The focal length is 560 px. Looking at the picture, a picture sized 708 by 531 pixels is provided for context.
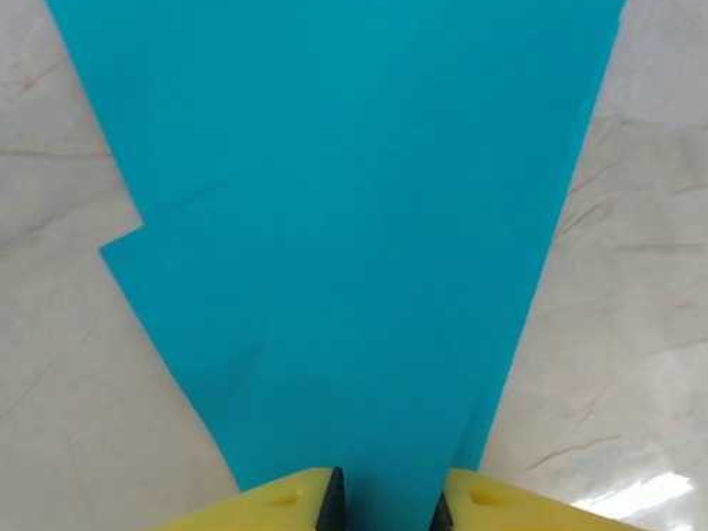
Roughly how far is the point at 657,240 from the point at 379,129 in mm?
55

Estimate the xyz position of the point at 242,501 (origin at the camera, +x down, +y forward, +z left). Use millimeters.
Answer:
(32, 77, 15)

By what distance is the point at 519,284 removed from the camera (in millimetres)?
100

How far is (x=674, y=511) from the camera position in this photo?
96 mm

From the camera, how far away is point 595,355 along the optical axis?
9.9 centimetres

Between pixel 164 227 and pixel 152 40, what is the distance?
0.03m

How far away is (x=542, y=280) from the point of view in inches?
3.94

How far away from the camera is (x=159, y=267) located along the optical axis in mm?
99

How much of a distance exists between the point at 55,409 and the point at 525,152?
9.4cm

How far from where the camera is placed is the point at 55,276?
0.324 feet

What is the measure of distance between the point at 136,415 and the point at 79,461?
0.040ft

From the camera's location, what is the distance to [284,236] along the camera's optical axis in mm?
100

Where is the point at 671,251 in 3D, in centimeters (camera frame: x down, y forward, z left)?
(-0.3, 10.1, -5.9)

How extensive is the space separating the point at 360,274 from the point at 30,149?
0.202 ft

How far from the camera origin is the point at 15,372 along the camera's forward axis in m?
0.10

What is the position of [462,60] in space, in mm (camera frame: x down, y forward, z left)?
(-37, 104, -20)

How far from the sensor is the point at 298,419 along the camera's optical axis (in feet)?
0.32

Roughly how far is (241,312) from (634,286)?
7.1 cm
